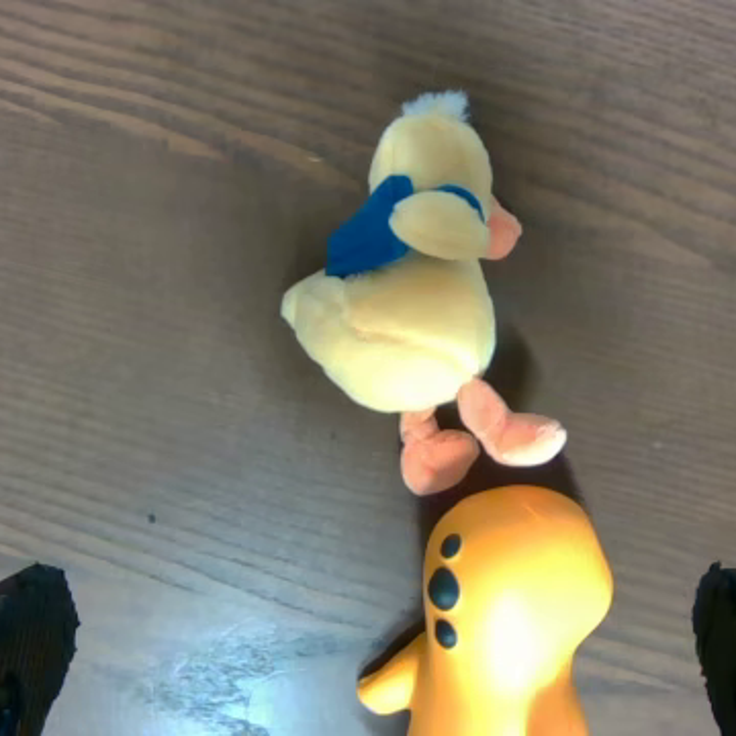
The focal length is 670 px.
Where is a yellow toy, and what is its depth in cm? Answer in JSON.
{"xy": [387, 315], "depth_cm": 22.1}
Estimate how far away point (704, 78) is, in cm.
30.6
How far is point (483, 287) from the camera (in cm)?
23.6
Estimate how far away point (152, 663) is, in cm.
26.4
